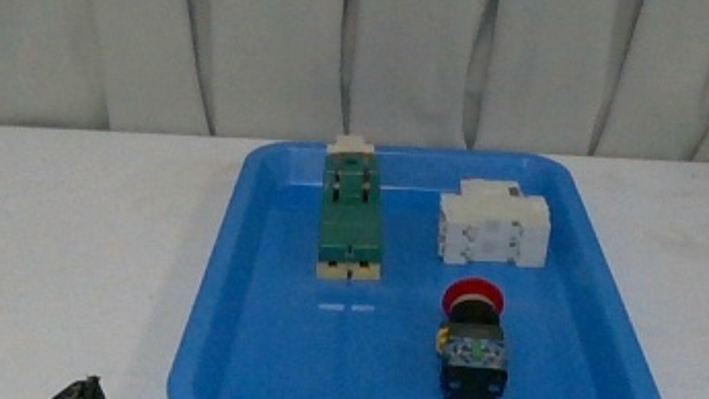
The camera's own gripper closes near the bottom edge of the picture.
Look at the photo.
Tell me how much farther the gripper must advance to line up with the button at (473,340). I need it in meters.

Roughly 0.288 m.

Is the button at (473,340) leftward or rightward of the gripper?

Should be right.

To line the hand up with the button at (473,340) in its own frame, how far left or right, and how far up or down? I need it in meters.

You'd move 0.059 m to the right and 0.222 m down.

